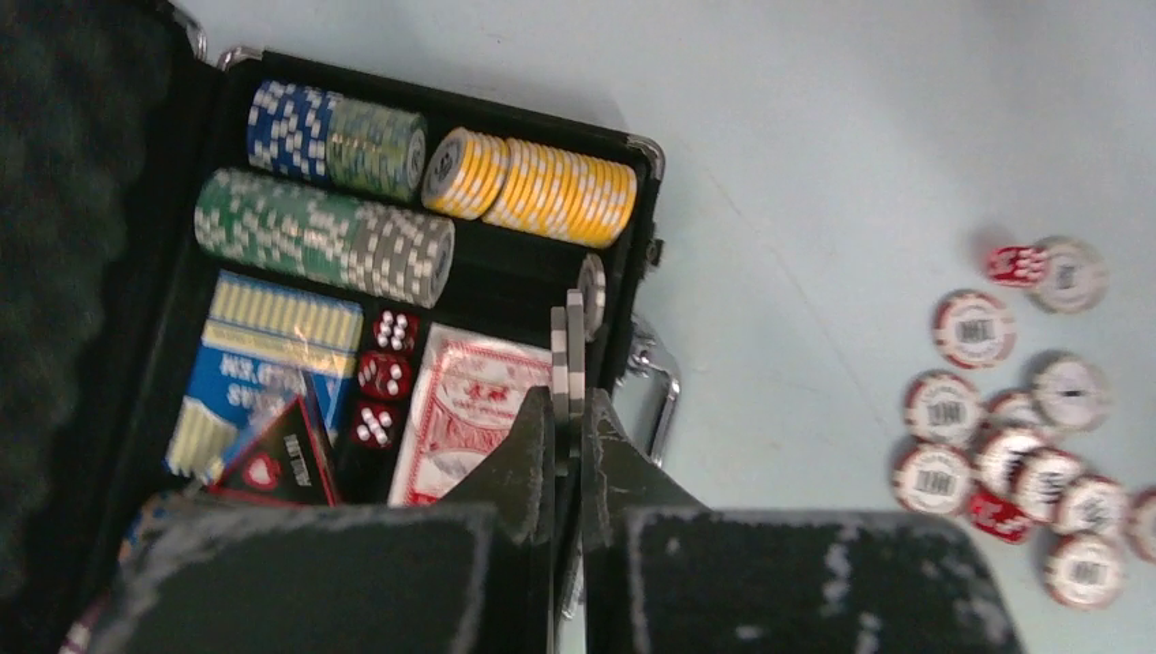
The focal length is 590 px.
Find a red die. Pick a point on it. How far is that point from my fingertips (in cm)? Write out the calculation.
Where the fingertips would meet: pixel (572, 398), depth ≈ 14.9 cm
Red die: pixel (383, 371), depth ≈ 26.2 cm
Forward = object depth − fingertip depth = 26.2 − 14.9 = 11.3 cm
Right of the fingertips ≈ -8.6 cm
Down from the fingertips ≈ 0.1 cm
Distance = √(forward² + right² + down²) = √(11.3² + (-8.6)² + 0.1²) = 14.2 cm
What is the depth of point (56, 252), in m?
0.22
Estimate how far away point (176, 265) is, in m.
0.25
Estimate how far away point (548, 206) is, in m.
0.26
